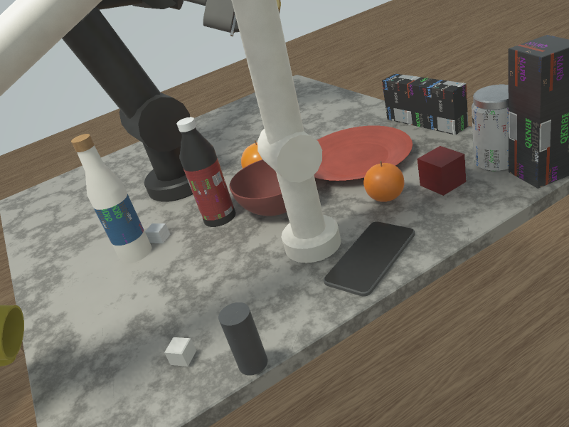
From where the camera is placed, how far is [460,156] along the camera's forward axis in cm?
85.2

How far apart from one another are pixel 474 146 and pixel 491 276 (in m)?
1.268

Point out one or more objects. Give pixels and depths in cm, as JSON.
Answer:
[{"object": "jar", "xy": [491, 127], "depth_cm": 84.2}, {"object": "bottle", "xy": [205, 176], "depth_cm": 89.5}, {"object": "box", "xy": [539, 110], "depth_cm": 75.2}]

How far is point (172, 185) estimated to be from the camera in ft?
3.465

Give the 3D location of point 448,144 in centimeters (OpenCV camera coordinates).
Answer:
(31.7, -13.3, 100.4)

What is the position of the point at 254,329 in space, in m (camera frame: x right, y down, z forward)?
(-0.036, 0.138, 0.616)

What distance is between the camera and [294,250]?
0.789 m

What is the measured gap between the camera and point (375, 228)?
818 millimetres

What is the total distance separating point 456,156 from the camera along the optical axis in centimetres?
85.4

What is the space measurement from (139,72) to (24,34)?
0.460m

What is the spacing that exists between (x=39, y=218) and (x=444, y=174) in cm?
86.4

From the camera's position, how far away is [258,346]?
24.66 inches

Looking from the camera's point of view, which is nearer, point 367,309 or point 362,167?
point 367,309

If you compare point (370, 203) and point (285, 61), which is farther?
point (370, 203)

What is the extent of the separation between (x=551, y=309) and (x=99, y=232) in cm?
154.5

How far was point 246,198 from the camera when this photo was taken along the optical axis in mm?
882

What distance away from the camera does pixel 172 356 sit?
0.671 metres

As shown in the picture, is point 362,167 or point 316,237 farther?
point 362,167
